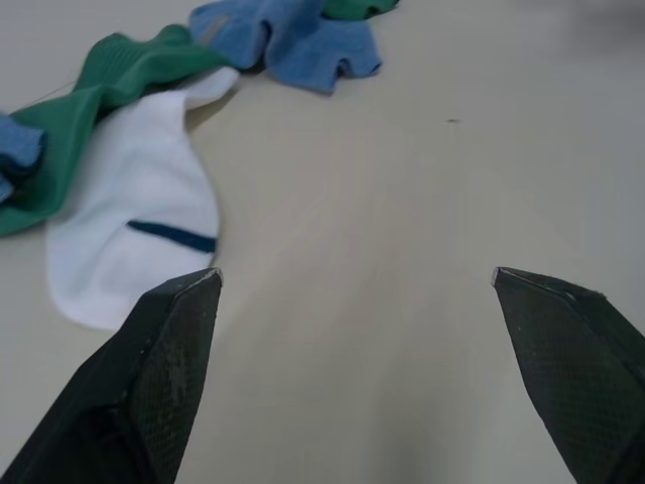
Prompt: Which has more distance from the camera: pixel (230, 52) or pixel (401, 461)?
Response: Pixel (230, 52) is more distant.

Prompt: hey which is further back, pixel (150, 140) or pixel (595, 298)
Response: Pixel (150, 140) is more distant.

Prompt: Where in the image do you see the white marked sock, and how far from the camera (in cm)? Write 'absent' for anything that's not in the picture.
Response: (131, 211), 20cm

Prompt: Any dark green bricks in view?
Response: No.

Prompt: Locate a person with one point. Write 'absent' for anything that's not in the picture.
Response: absent

